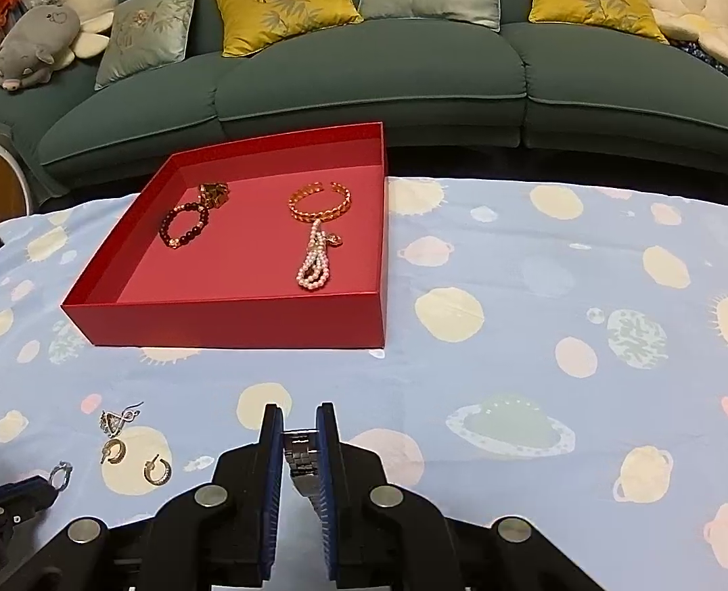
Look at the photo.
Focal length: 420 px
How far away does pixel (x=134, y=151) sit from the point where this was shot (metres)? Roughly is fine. The depth is 0.95 metres.
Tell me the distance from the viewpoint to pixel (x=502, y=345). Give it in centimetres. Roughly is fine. About 25 centimetres from the camera.
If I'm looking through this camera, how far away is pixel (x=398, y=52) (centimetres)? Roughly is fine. I'd say 81 centimetres.
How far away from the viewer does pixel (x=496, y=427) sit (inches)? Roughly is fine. Roughly 8 inches from the viewpoint.
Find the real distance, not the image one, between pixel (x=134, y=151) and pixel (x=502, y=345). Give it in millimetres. I get 1065 millimetres.
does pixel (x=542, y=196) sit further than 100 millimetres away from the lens Yes
